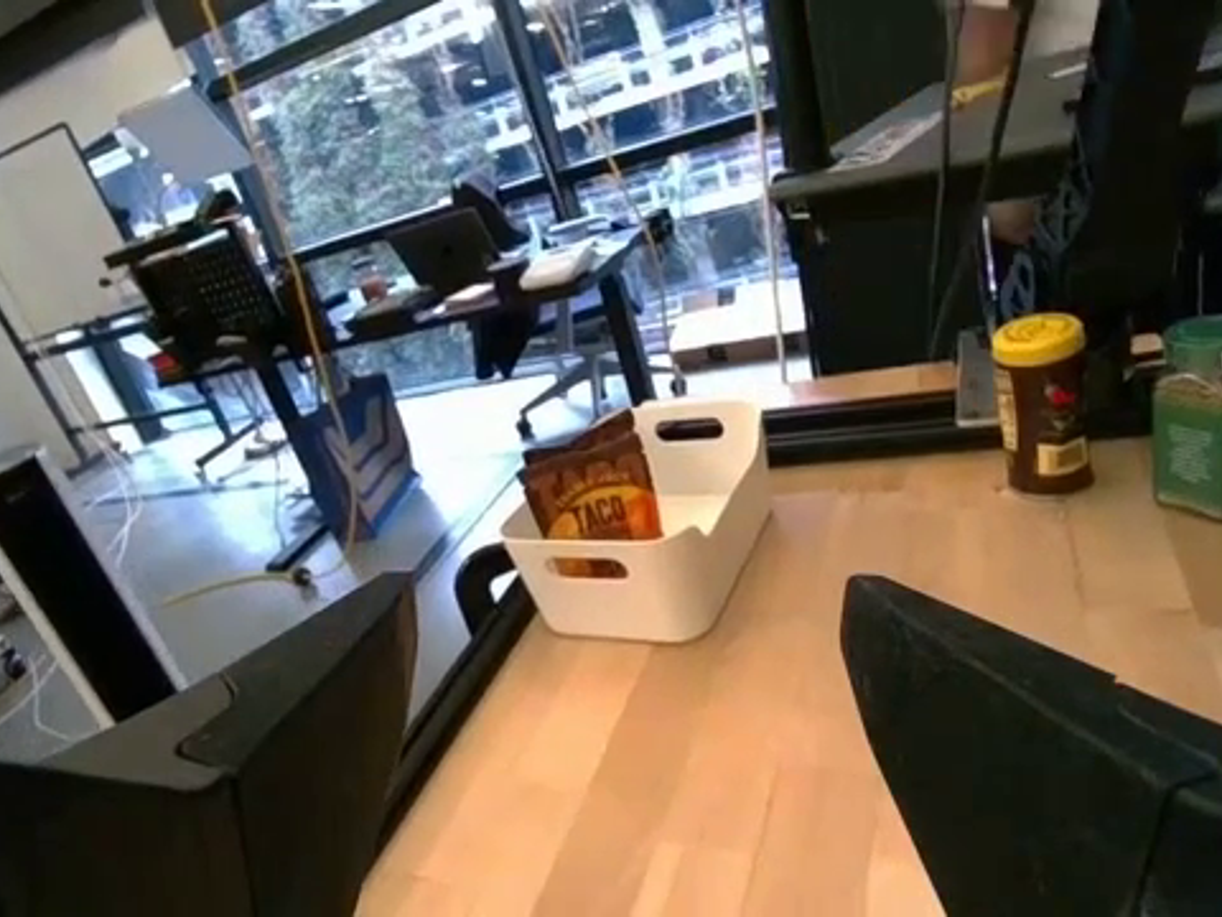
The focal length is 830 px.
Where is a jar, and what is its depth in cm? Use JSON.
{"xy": [1218, 385], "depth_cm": 43.0}
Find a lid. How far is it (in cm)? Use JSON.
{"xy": [1037, 340], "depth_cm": 49.2}
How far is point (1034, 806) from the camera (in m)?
0.069
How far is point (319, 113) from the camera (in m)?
3.464
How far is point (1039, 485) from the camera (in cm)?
52.7
